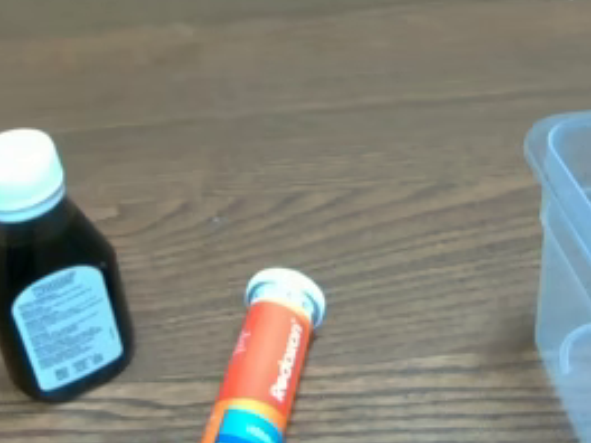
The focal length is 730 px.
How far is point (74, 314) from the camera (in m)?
0.276
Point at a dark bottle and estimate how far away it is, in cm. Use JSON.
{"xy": [52, 289], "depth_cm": 26.7}
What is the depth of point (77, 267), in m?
0.269
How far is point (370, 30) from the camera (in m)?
0.576
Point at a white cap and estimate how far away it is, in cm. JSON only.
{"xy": [19, 175], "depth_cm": 25.1}
